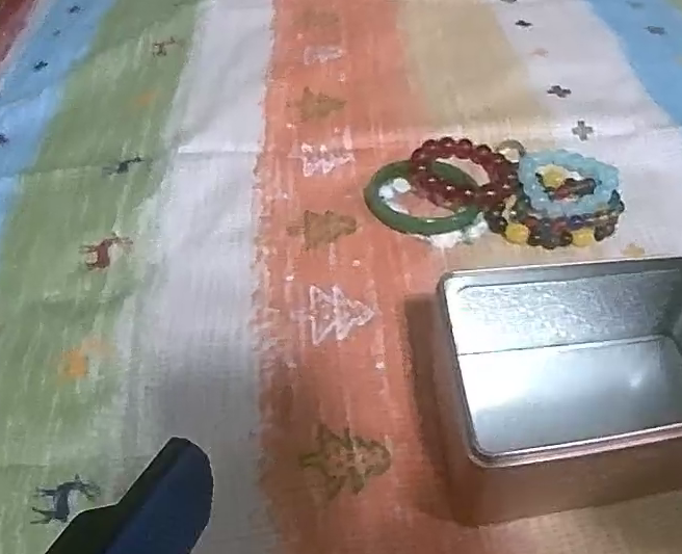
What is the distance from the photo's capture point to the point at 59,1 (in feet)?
2.07

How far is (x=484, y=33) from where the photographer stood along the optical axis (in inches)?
21.18

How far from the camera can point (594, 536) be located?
0.25 metres

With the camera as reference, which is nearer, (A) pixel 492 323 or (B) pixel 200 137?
(A) pixel 492 323

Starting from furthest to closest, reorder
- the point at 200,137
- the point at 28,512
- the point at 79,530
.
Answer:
the point at 200,137
the point at 28,512
the point at 79,530

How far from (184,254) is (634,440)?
0.27 metres

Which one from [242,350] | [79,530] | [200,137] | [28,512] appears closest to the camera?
[79,530]

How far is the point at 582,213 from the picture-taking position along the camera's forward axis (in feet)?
1.26

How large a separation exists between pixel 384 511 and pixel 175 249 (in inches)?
7.90

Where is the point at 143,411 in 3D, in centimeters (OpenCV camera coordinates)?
(-10.1, 6.6, 30.7)

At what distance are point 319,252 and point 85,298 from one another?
0.470 feet

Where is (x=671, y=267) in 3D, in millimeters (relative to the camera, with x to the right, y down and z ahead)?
(158, -4, 278)

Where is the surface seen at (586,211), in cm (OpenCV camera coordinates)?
(15.6, -4.2, 38.5)

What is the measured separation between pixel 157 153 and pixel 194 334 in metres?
0.17

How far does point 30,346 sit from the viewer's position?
0.34 metres

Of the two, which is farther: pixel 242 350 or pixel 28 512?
pixel 242 350

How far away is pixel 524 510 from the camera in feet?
0.84

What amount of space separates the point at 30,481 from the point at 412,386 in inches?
7.90

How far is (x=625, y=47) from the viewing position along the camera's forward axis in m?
0.53

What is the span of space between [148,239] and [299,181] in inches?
4.13

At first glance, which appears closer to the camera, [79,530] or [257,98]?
[79,530]

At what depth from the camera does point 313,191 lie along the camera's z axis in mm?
406

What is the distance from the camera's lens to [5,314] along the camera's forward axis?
35.4 cm
